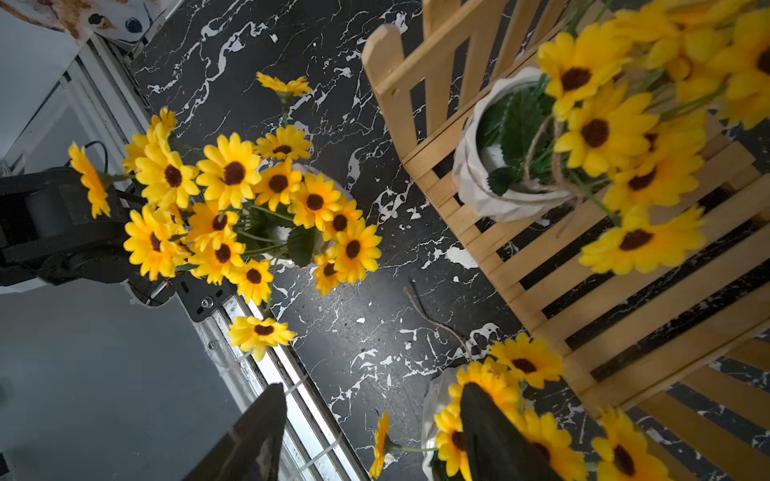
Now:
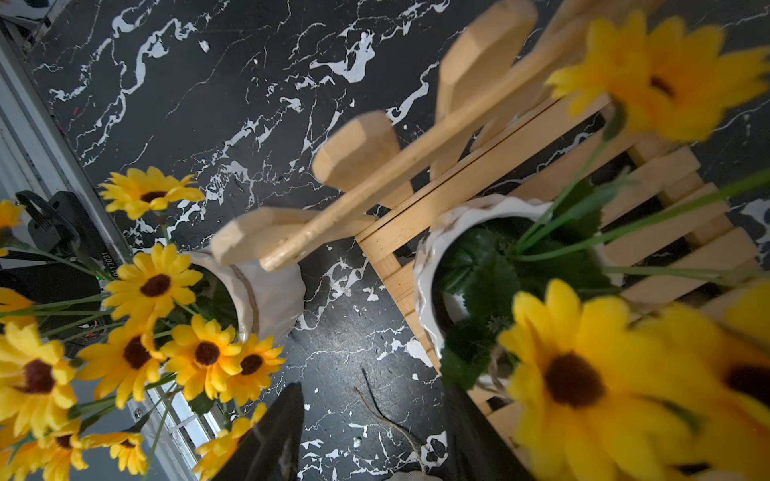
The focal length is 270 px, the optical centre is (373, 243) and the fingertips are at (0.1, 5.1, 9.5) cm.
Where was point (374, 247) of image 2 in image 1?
[416, 166]
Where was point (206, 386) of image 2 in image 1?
[316, 222]
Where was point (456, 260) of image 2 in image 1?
[492, 122]
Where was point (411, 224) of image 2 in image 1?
[447, 143]
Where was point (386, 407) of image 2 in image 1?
[432, 310]
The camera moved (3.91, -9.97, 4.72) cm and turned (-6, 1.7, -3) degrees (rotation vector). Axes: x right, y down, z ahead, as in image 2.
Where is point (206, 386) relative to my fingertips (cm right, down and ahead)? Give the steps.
In image 1: (316, 222)
Lens distortion: small
With the camera's turn undone = (316, 222) rotated by (6, -1.7, 3) degrees = (309, 190)
Shift in y = 190 - 386 = -196 px
Pixels from centre = 190 - 243 = -53 px
Depth = (focal length * move down - pixels from centre * move ahead) / shift = (270 * (-9.97) - (-53) * 4.72) / (-196) = (-2691.9 - (-250.16)) / (-196) = -2441.74 / (-196) = 12.5 cm
Right of the camera ~ -7.8 cm
Down from the camera ~ 6.1 cm
From the fingertips = (right, down, depth) - fingertips = (-7.8, 6.1, 12.5) - (0.1, 5.1, 9.5) = (-7.9, 1.0, 3.0) cm
Between the fingers? no
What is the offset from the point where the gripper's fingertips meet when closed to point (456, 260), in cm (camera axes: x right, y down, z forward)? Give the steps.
In image 1: (492, 122)
Lens distortion: small
With the camera's turn undone = (492, 122) rotated by (6, -1.7, 3) degrees = (496, 95)
Shift in y = 95 - 260 = -165 px
Pixels from centre = 95 - 243 = -148 px
Depth = (focal length * move down - pixels from centre * move ahead) / shift = (270 * (-9.97) - (-148) * 4.72) / (-165) = (-2691.9 - (-698.56)) / (-165) = -1993.34 / (-165) = 12.1 cm
Right of the camera = (x - centre x) * depth / focal length = (456 - 373) * 12.1 / 270 = 3.7 cm
Down from the camera = (y - centre y) * depth / focal length = (260 - 243) * 12.1 / 270 = 0.8 cm
From the fingertips = (right, down, depth) - fingertips = (3.7, 0.8, 12.1) - (0.1, 5.1, 9.5) = (3.6, -4.3, 2.6) cm
Between the fingers? no
